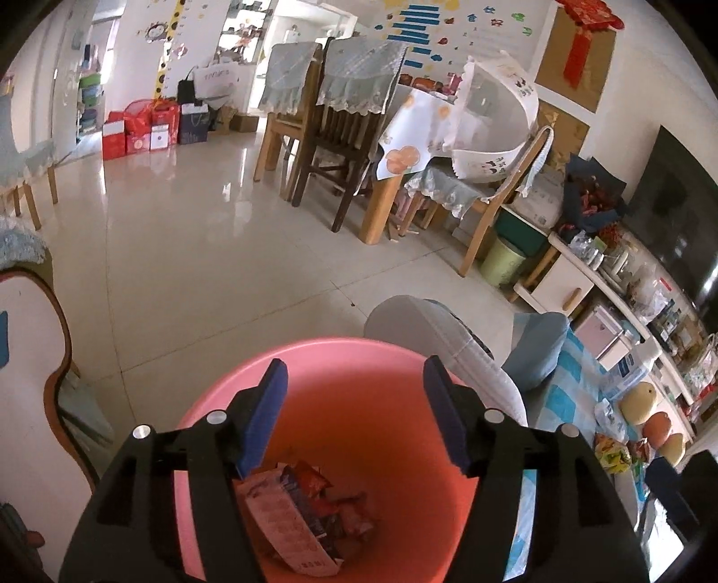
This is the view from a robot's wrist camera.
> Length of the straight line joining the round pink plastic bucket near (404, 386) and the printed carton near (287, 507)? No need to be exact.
6in
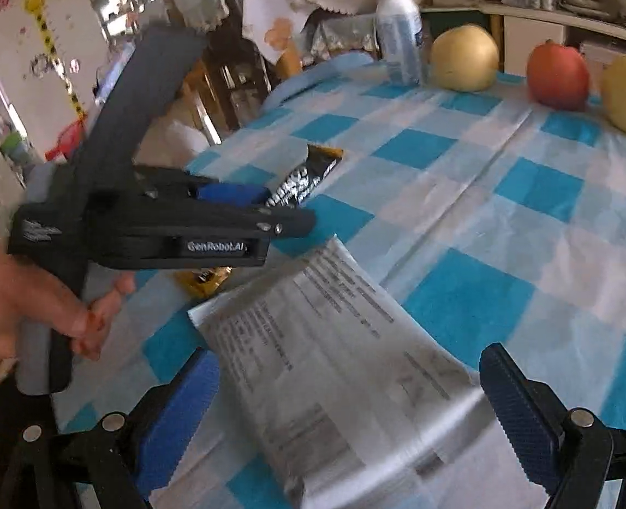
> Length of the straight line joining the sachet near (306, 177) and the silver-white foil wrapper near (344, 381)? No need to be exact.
6in
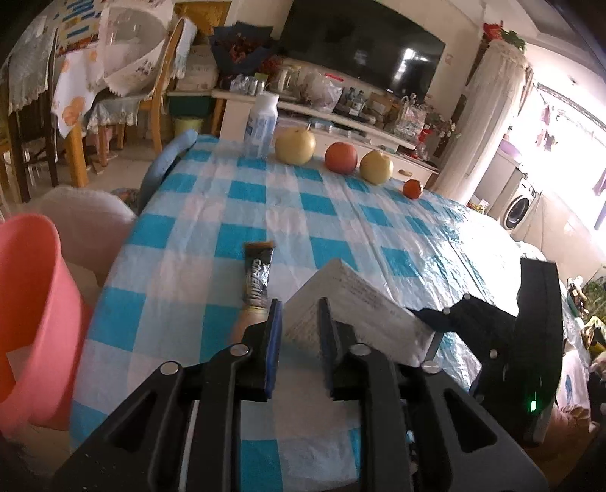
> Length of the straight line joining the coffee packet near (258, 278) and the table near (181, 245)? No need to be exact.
4in
